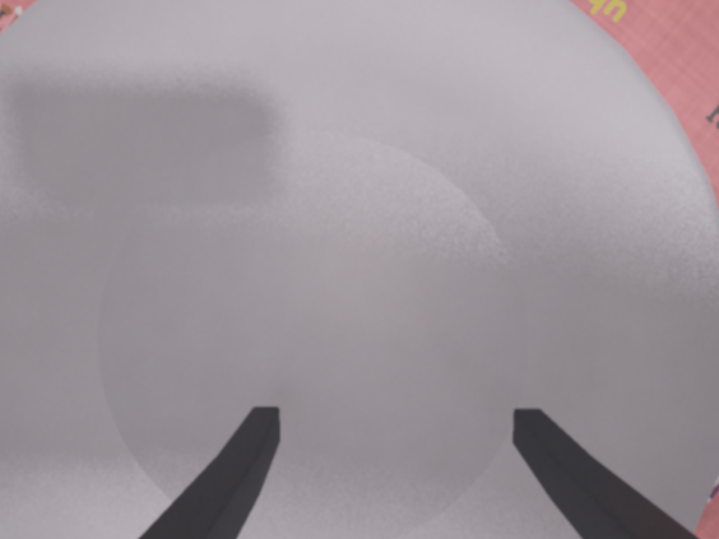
**What is the depth value of the surface at (519, 250)? In inches, please. Tell me briefly.**
The camera is separated from the surface at (519, 250) by 5.7in.

**For this image, determine the depth of the plate near (311, 260). In inches, please. Tell me briefly.**
The depth of the plate near (311, 260) is 5.7in.

**how far away is the surface at (188, 342) from the camera in this shot
In inches, please. Tell me briefly.**
The surface at (188, 342) appears at a camera distance of 5.8in.

**Need depth of the surface at (573, 368) from the camera. In inches, please. Tell me briefly.**
The depth of the surface at (573, 368) is 5.7in.

